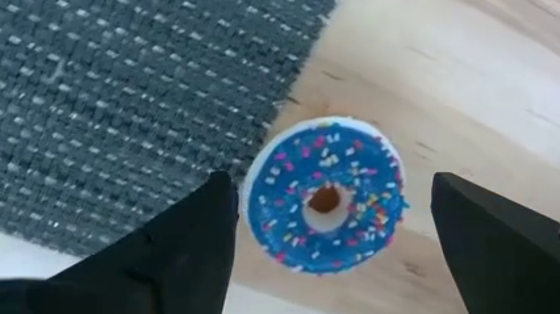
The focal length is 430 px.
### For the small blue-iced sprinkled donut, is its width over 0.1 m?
No

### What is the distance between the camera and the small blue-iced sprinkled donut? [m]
0.124

